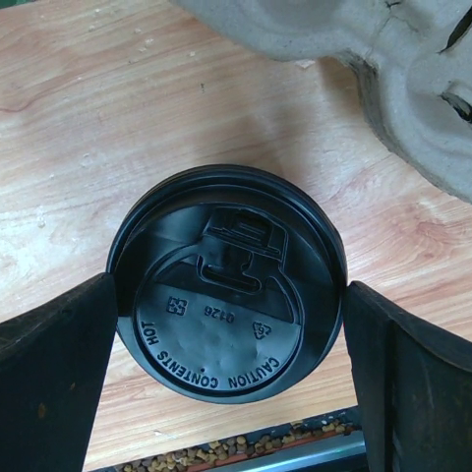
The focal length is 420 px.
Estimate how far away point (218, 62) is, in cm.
21.4
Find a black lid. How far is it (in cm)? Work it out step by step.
Location: (228, 261)
Endpoints: (227, 165), (227, 402)
Span in pixels = 402 − 165 = 237 px
Actual span ≈ 8.4 cm
Distance = focal length × actual span / span in pixels = 420 × 8.4 / 237 = 14.9 cm
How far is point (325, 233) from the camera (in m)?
0.140
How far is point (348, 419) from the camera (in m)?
0.319
